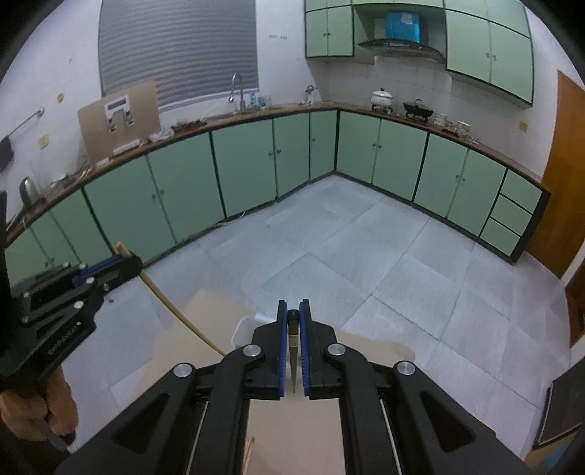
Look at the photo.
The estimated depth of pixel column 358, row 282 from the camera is 128 centimeters.
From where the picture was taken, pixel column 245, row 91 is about 171 centimeters away.
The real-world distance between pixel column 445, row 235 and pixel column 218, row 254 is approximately 181 centimeters.
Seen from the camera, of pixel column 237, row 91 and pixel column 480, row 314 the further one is pixel column 237, row 91.
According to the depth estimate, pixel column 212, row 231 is 166 centimeters from the camera.
